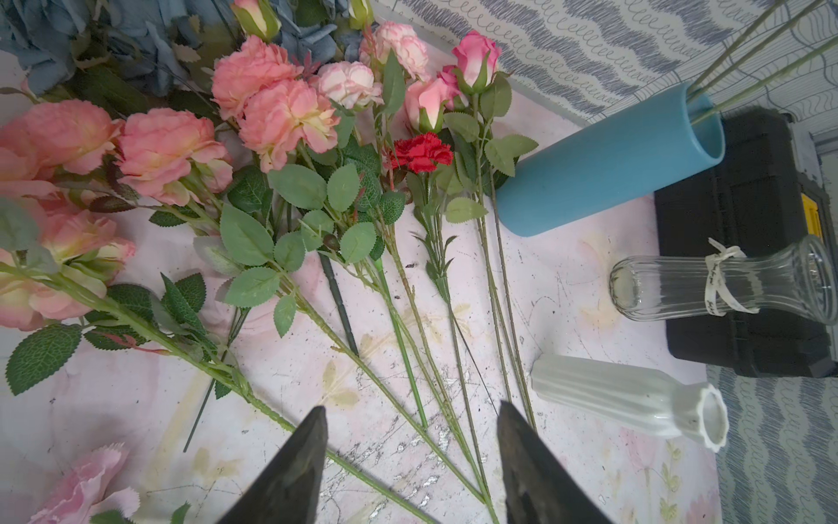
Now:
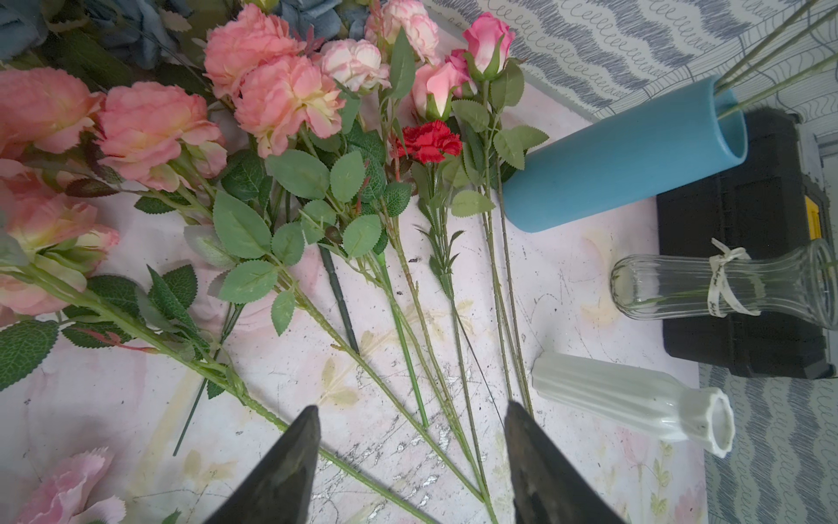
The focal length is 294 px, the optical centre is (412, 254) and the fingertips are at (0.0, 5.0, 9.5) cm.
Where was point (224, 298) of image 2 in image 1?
[230, 302]
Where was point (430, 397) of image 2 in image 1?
[429, 398]
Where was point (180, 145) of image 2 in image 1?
[189, 163]
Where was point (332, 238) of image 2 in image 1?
[330, 245]
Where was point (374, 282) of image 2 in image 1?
[371, 287]
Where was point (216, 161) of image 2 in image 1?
[222, 177]
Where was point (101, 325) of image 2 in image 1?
[118, 329]
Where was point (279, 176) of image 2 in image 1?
[280, 189]
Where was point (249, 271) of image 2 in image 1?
[253, 277]
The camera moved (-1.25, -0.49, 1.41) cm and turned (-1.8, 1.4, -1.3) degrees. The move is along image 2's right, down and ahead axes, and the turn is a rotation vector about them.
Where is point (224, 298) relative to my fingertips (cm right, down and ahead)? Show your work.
Same point in image 1: (230, 302)
Lens distortion: small
Corrected for the turn = (230, 302) rotated by (1.8, -1.4, 1.3) degrees = (220, 289)
Disparity in y = 289 − 298 = -9 px, too small to triangulate
Depth ≈ 20.7 cm
Right of the camera ≈ -13.3 cm
Down from the camera ≈ 2.8 cm
From the fingertips = (right, down, depth) − fingertips = (-13.3, 2.8, 20.7) − (0.0, 5.0, 9.5) = (-13.3, -2.2, 11.2) cm
Would closing now pinch that exact spot? no
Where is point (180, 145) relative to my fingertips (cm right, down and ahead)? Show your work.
Same point in image 1: (189, 163)
Lens distortion: small
Corrected for the turn = (189, 163) rotated by (1.8, -1.4, 1.3) degrees = (177, 146)
Disparity in x = 177 − 180 = -3 px, too small to triangulate
Depth ≈ 20.8 cm
Right of the camera ≈ -16.5 cm
Down from the camera ≈ -7.3 cm
From the fingertips = (right, down, depth) − fingertips = (-16.5, -7.3, 20.8) − (0.0, 5.0, 9.5) = (-16.5, -12.3, 11.3) cm
Would closing now pinch that exact spot? no
